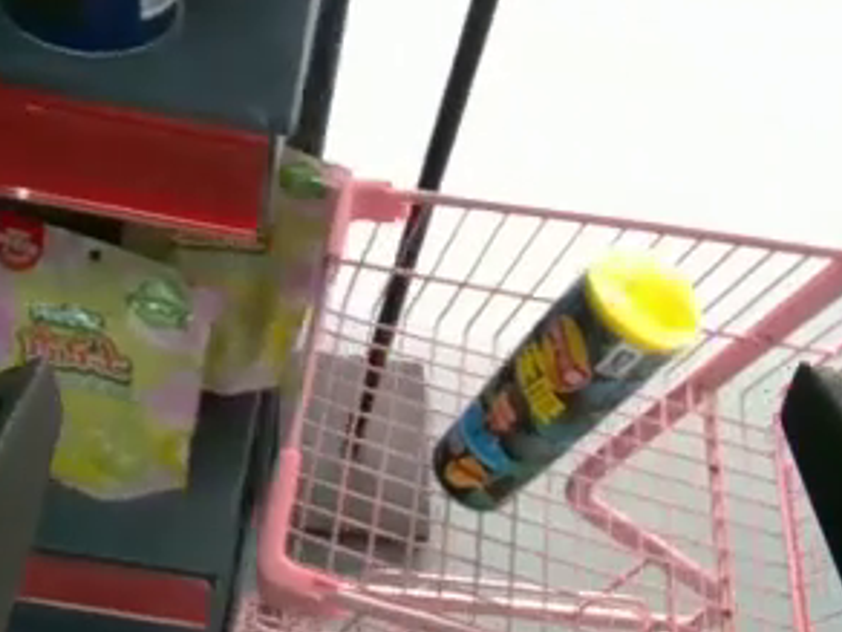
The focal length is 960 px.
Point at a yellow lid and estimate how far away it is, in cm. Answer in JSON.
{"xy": [641, 295], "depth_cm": 50.9}
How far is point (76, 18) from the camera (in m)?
0.327
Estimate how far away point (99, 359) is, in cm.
61.9
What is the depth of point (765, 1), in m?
2.318
